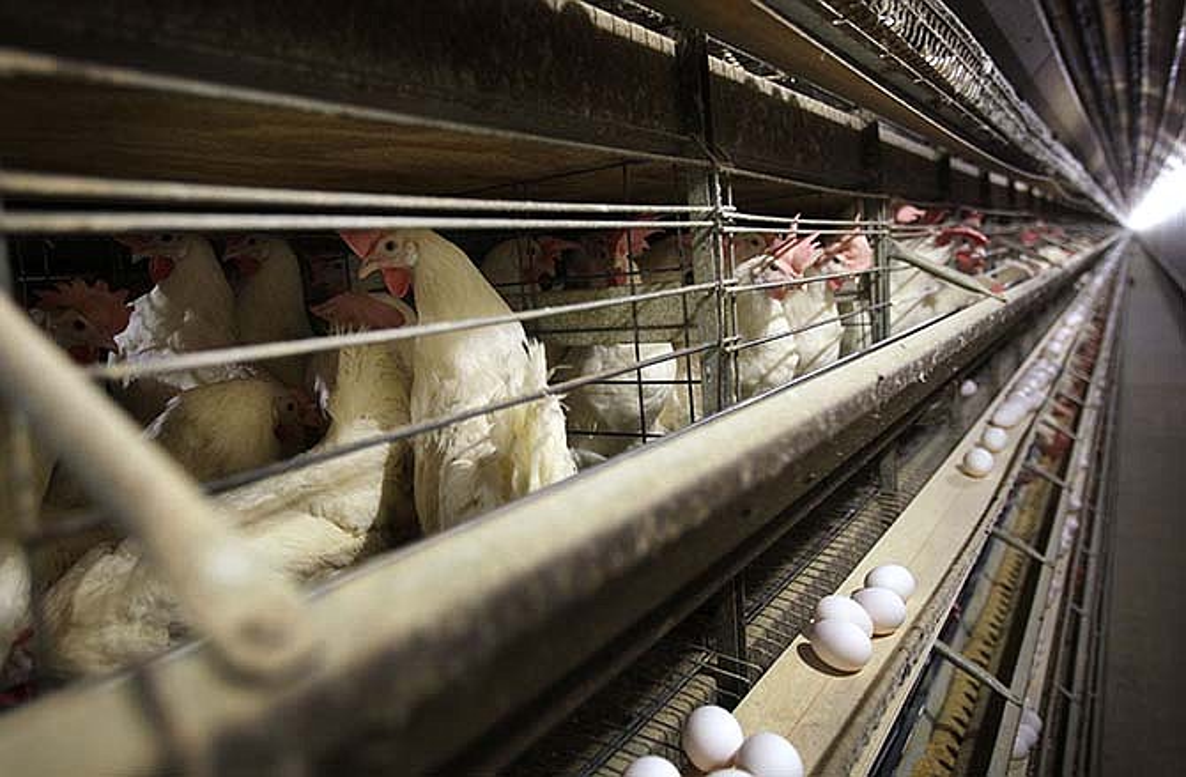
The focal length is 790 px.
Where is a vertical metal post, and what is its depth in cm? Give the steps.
Location: (705, 197)
Endpoints: (691, 30), (719, 409)
Size in pixels = √((719 − 691)² + (409 − 30)²) = 380 px
Physical size ≈ 52.0 cm
Depth = focal length × physical size ÷ size in pixels = 790 × 52.0 ÷ 380 = 108.1 cm
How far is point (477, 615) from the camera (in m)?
0.450
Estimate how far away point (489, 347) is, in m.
1.144
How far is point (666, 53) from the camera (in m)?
1.018
